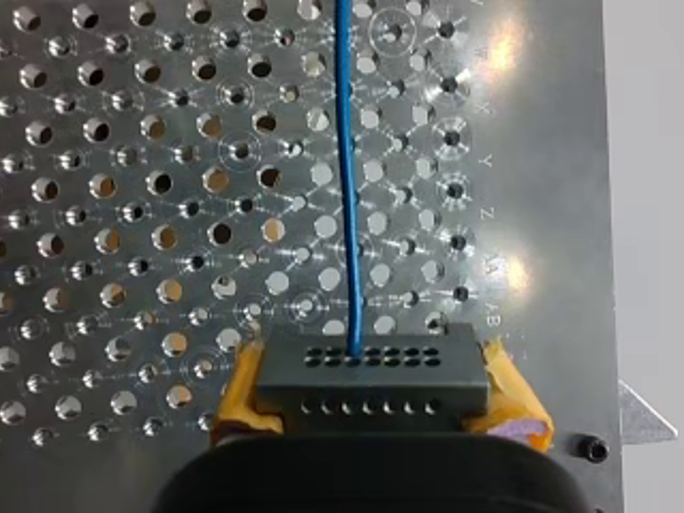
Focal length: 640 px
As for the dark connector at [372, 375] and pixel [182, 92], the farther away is pixel [182, 92].
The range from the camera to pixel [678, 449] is 277 mm.
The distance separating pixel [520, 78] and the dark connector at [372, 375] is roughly 175 mm.
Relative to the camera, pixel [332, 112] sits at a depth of 244 mm.
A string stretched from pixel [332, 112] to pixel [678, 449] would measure 208 mm.
